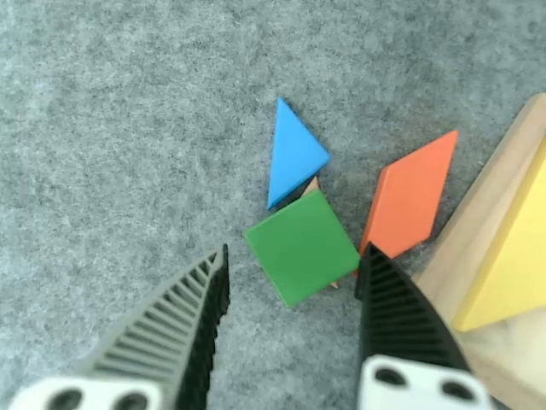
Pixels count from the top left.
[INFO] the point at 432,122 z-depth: 15.8 centimeters
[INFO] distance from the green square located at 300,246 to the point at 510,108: 10.5 centimeters
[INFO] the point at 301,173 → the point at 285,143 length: 1.3 centimeters
